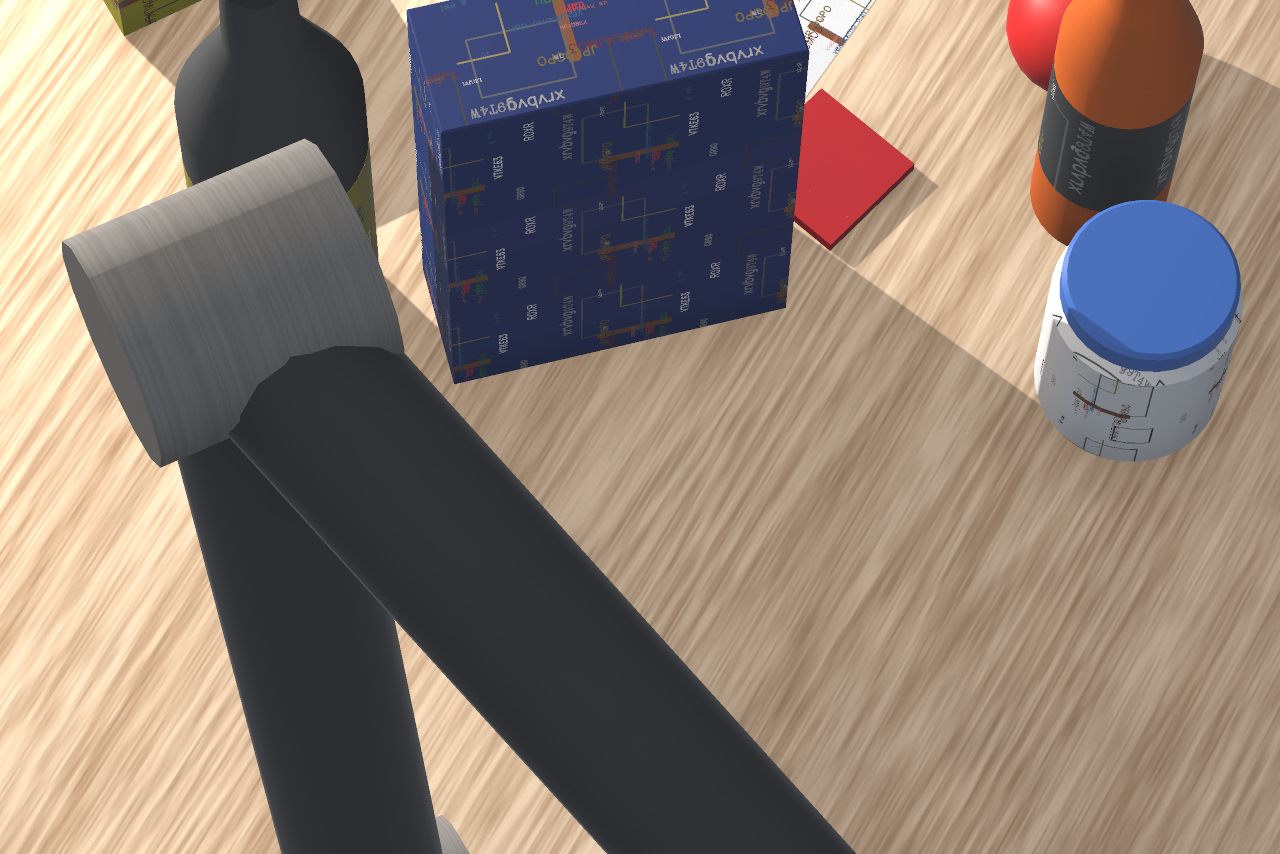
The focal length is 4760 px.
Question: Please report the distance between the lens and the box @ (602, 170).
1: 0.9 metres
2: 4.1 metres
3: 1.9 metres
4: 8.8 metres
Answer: 3

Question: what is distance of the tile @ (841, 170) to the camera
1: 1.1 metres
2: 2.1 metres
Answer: 2

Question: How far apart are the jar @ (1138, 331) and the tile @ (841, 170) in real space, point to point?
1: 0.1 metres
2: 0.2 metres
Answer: 2

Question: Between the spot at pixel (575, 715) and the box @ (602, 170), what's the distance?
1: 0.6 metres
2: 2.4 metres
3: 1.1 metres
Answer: 1

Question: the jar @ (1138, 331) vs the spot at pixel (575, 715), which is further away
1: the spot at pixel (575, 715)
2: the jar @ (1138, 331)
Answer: 2

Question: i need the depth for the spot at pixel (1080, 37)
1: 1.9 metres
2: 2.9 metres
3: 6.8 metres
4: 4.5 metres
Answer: 1

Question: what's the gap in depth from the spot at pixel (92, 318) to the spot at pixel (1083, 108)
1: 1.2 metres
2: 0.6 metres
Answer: 2

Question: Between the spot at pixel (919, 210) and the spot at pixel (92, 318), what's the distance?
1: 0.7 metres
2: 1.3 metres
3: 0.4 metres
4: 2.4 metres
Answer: 1

